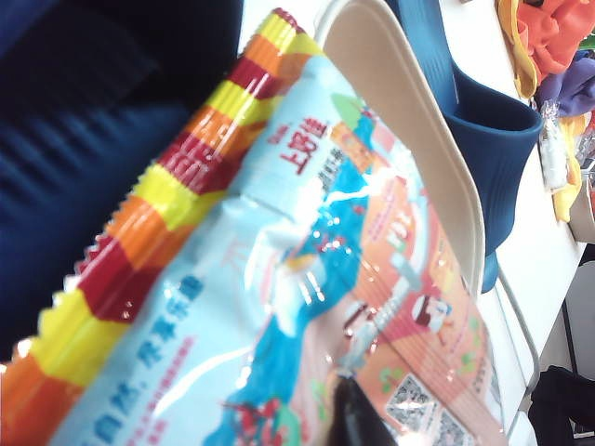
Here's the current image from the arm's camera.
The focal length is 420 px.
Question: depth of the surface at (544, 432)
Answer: I'd estimate 213.2 cm.

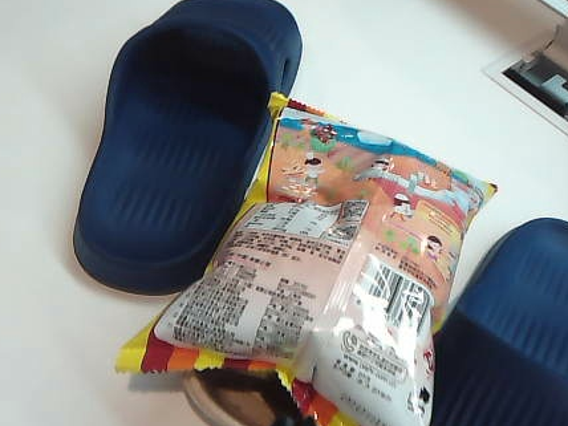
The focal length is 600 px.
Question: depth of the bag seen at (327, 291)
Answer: I'd estimate 25.5 cm.

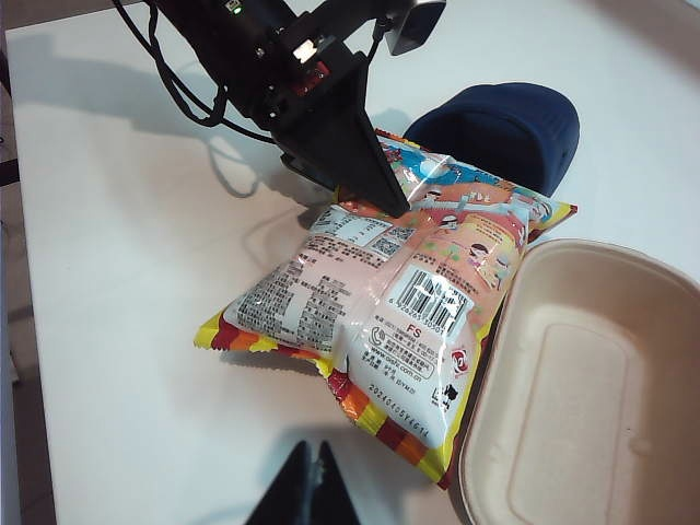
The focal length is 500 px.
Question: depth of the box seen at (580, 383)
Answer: I'd estimate 29.2 cm.

